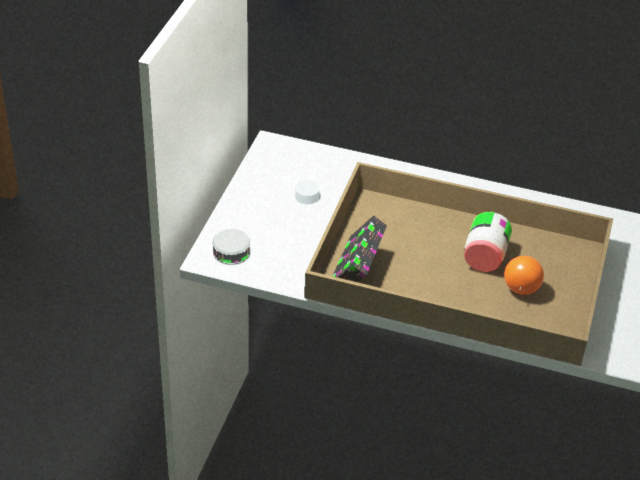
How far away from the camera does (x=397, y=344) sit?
3.90 meters

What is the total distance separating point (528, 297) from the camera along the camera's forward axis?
274.7 cm

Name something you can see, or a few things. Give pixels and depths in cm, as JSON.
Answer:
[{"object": "box", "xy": [360, 251], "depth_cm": 269.6}, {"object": "cap", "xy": [307, 192], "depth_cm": 294.5}]

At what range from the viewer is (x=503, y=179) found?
14.819 ft

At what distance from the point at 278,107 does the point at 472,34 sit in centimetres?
95.6

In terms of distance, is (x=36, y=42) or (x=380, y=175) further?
(x=36, y=42)

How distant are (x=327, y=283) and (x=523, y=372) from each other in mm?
1339

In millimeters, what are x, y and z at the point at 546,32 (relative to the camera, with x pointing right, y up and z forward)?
(938, 860, 5244)

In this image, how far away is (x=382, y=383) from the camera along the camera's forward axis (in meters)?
3.78

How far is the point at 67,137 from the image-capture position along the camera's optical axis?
4607 mm

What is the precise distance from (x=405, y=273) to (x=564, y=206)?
46.0 centimetres

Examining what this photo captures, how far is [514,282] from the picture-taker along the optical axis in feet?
8.89

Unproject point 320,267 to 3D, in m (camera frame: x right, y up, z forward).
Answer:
(0.001, -0.060, 2.784)

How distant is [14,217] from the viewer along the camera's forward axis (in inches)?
168.21

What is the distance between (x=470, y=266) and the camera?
281.4 cm

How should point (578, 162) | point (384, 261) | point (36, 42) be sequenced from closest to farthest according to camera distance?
1. point (384, 261)
2. point (578, 162)
3. point (36, 42)

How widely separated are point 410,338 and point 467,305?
1.21m

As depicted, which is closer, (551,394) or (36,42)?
(551,394)
